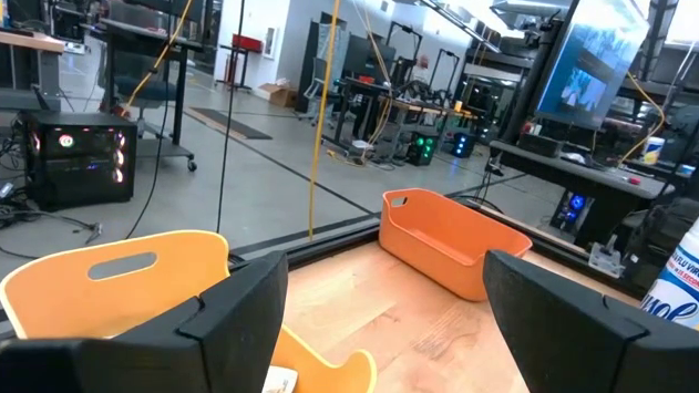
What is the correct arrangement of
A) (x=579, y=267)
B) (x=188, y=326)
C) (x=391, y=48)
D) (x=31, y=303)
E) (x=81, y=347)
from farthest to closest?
1. (x=391, y=48)
2. (x=579, y=267)
3. (x=31, y=303)
4. (x=188, y=326)
5. (x=81, y=347)

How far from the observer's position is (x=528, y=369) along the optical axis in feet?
0.27

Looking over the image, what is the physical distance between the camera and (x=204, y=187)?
89.25 inches

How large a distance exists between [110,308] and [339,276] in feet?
0.78

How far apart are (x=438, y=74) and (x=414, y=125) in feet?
2.23

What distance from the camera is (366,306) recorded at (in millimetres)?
391

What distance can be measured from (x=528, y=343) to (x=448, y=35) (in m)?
4.61

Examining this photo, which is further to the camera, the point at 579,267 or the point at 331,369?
the point at 579,267

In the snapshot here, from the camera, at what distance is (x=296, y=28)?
4743mm

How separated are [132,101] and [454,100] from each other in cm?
311.8

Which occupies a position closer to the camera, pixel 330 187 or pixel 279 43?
pixel 330 187

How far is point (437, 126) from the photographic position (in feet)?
13.45

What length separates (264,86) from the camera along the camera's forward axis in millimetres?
4932

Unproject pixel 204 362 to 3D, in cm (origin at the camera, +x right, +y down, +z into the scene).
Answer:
(-2.4, 2.8, 5.9)

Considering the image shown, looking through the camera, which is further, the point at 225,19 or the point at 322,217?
the point at 225,19

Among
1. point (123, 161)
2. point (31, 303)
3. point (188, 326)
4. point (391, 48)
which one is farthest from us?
point (391, 48)

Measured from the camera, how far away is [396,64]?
150.43 inches

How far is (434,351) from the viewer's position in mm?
350

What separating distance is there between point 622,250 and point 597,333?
763 mm

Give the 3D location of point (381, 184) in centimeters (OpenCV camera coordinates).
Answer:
(28.8, -10.8, 321.9)

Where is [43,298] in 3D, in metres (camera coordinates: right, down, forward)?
(-0.193, 0.064, 0.224)

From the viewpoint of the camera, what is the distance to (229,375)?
6.9 cm

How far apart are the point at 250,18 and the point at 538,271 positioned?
17.838ft
